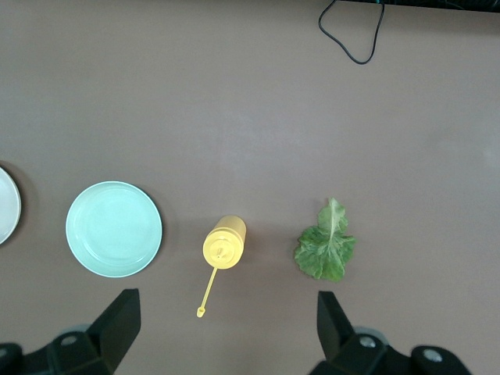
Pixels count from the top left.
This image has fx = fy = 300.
What does the lettuce leaf measure across? Answer in a sentence.
The real-world width of the lettuce leaf is close to 0.106 m.
For the yellow squeeze bottle and the empty mint-green plate at pixel (114,229), which is farther from the camera? Answer in a sentence.
In terms of distance to the camera, between the yellow squeeze bottle and the empty mint-green plate at pixel (114,229) the larger belongs to the empty mint-green plate.
What distance is the empty beige plate at pixel (6,205) from the camera at? Answer in a sentence.
The depth of the empty beige plate at pixel (6,205) is 0.630 m.
Estimate the physical length of the lettuce leaf from the picture. Answer in a sentence.
The real-world length of the lettuce leaf comes to approximately 0.158 m.
